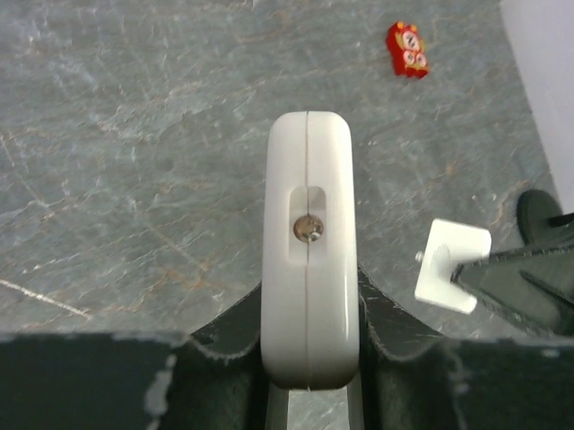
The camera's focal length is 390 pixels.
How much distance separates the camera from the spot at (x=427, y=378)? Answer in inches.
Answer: about 1.5 inches
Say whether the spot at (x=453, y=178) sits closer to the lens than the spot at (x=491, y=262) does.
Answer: no
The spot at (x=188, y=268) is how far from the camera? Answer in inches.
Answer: about 12.9 inches
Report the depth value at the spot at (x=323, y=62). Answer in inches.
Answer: about 17.5 inches
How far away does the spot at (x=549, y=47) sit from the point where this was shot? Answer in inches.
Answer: about 26.0 inches
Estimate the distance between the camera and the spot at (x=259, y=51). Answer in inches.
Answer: about 16.0 inches
